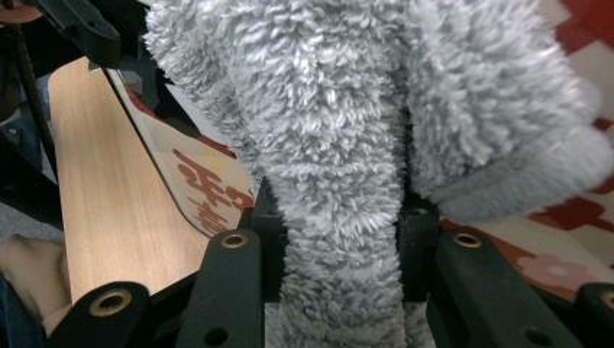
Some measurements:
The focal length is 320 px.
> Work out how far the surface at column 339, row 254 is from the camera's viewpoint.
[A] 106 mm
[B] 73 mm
[B]
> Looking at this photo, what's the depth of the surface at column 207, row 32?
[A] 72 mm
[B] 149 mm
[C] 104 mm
[A]
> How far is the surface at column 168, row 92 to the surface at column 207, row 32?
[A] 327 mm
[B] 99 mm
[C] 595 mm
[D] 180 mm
[B]
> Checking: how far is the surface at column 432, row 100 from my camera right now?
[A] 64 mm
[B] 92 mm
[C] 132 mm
[A]
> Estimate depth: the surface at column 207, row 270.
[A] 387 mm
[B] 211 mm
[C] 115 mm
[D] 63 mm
[D]
